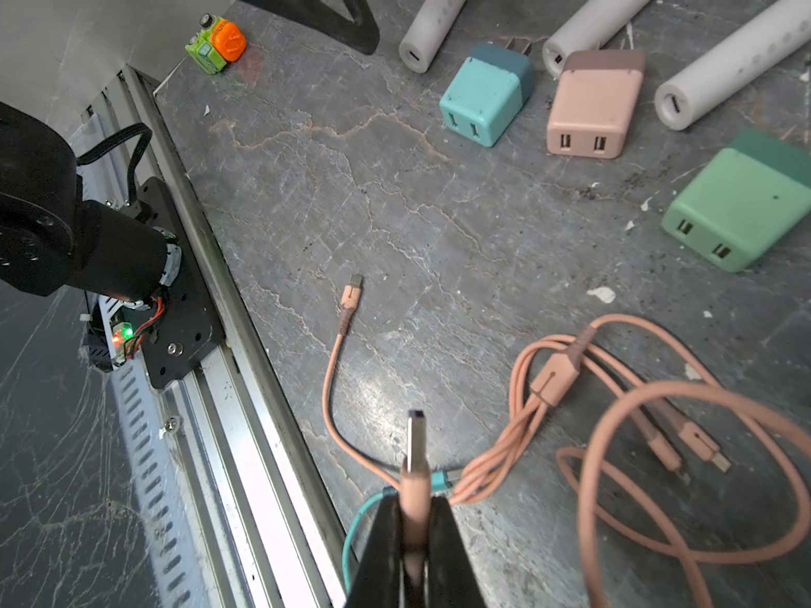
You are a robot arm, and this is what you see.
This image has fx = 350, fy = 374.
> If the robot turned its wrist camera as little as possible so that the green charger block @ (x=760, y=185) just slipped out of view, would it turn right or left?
left
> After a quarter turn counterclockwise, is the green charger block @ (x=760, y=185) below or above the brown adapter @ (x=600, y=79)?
above
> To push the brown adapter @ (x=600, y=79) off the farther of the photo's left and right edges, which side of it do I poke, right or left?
right
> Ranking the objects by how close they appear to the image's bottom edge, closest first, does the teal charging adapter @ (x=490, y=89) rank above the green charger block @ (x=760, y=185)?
no
